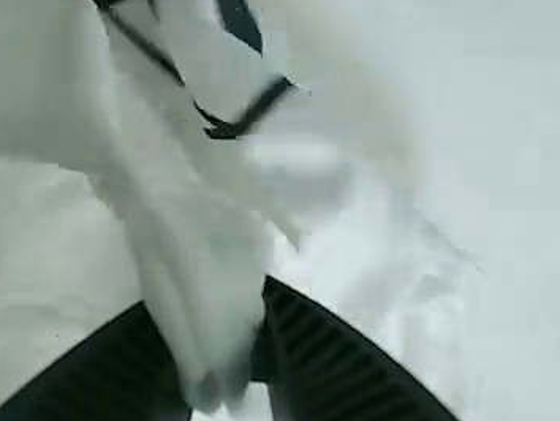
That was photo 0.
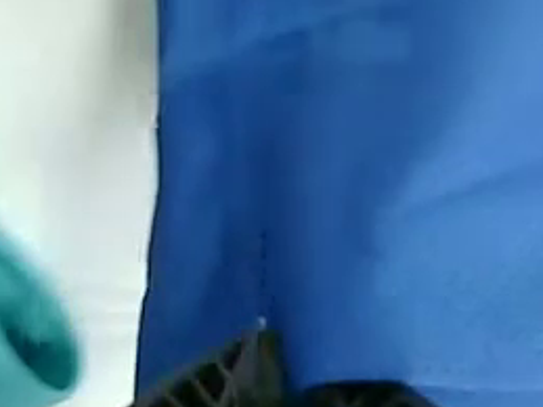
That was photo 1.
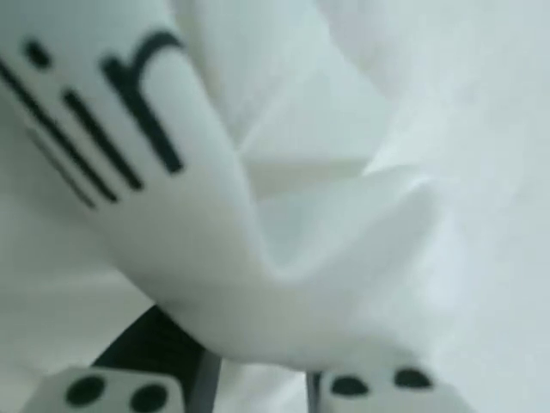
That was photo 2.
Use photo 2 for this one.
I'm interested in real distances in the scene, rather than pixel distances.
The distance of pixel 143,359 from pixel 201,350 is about 1.5 cm.
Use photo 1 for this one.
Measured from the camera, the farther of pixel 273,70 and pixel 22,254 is pixel 22,254.
